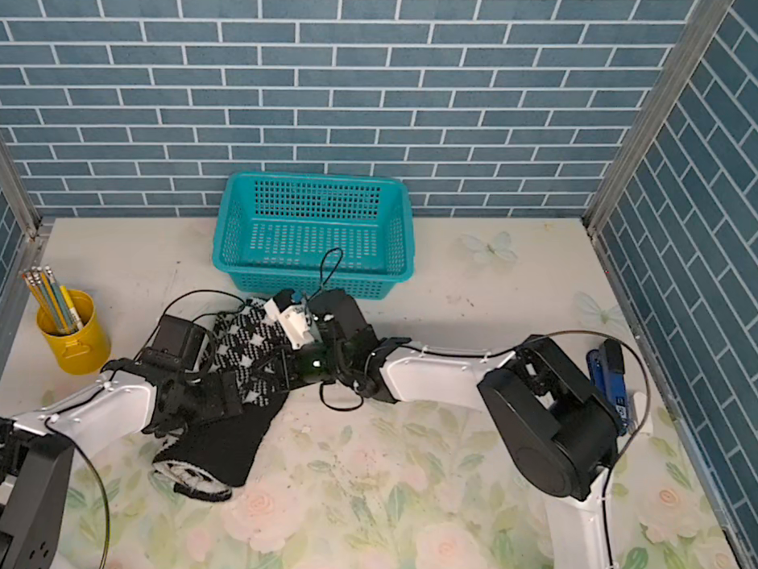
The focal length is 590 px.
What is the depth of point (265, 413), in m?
0.920
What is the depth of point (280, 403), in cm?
93.3
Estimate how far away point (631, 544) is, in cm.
83.6
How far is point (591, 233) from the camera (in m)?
1.267
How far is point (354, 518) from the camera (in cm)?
85.5
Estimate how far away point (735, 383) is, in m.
0.887
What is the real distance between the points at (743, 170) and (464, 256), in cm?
46.7
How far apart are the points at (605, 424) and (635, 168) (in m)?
0.768
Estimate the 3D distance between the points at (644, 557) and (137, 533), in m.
0.713
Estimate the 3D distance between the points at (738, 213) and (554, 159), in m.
0.342
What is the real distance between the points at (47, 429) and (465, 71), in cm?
85.6
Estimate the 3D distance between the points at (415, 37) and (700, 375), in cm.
71.8
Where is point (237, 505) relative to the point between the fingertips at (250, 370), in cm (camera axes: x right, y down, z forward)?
-1.4, 18.5, -7.2
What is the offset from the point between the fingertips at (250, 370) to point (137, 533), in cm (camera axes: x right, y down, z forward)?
-15.3, 21.6, -9.6
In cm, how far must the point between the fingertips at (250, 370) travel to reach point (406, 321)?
31.4
